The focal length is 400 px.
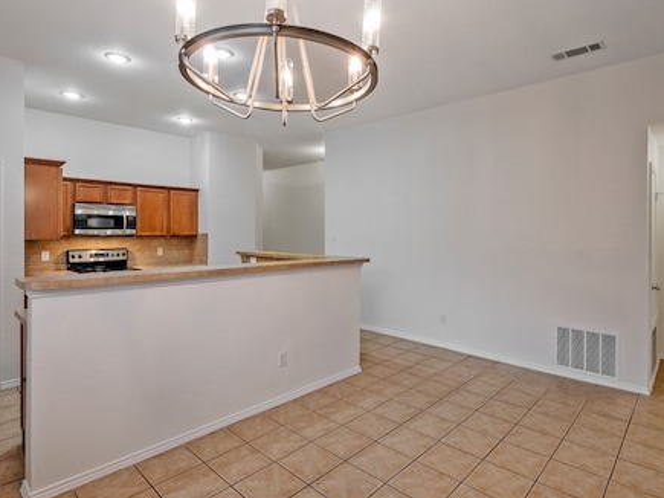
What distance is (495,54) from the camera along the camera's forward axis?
3350 mm

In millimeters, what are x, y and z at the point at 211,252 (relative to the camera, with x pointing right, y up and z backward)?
(-1880, -35, -6339)

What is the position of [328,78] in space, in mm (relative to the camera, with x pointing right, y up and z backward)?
(-27, 1684, -3853)

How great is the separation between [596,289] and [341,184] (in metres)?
3.54

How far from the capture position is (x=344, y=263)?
385 centimetres

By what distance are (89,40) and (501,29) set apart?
3.27m

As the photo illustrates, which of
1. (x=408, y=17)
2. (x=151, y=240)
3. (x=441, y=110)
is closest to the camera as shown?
(x=408, y=17)

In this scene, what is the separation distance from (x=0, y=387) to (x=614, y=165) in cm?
593

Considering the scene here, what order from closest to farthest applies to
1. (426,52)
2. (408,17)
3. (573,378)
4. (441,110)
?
(408,17)
(426,52)
(573,378)
(441,110)

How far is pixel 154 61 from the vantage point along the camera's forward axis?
141 inches

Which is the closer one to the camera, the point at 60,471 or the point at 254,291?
the point at 60,471

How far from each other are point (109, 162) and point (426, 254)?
461 centimetres

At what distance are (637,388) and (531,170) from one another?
2215mm

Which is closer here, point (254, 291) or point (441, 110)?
point (254, 291)

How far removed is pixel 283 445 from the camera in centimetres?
278

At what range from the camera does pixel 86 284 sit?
227cm

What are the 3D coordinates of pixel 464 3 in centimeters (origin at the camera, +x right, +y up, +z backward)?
(90, 166, -259)

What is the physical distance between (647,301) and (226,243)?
5.41 m

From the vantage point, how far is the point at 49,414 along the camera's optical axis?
2.27 m

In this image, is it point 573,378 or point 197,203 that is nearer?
point 573,378

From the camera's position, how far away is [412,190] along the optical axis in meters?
5.15

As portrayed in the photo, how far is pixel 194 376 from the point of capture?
2849 mm

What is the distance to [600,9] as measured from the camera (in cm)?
263
